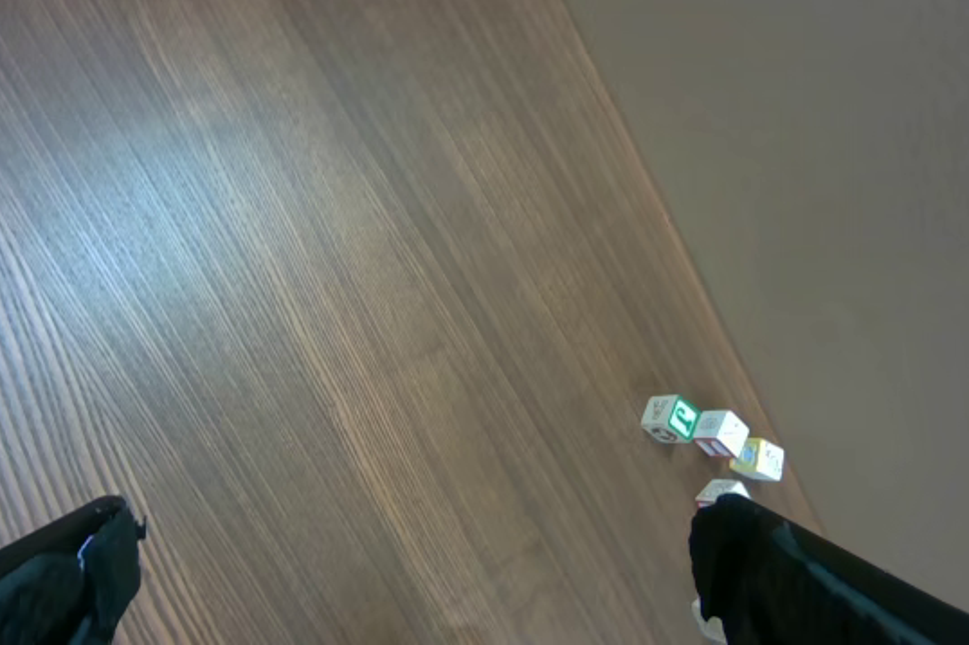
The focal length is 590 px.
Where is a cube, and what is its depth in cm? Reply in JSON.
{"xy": [669, 413], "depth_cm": 48.8}
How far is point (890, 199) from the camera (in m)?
0.416
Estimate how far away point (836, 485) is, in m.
0.545
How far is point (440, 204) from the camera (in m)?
0.468
